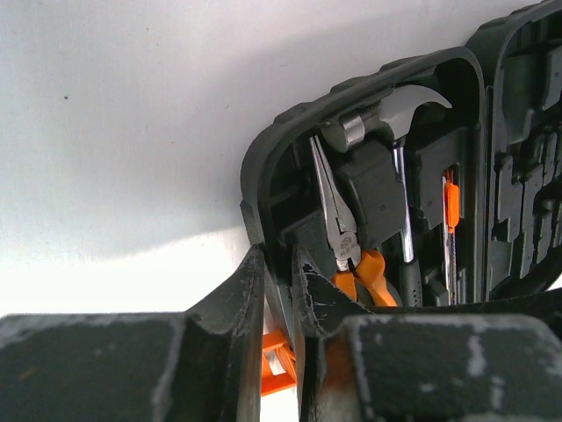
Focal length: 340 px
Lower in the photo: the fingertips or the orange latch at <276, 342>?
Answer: In the photo, the orange latch at <276, 342> appears lower than the fingertips.
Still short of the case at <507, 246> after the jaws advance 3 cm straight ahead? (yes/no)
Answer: yes
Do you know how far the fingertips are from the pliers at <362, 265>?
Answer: Straight-line range from the fingertips to the pliers at <362, 265>: 5.2 cm.
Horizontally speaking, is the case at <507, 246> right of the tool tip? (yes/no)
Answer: yes
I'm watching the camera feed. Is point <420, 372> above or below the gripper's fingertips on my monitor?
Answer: Point <420, 372> appears below the gripper's fingertips in the picture.
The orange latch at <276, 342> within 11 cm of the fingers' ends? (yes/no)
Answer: yes
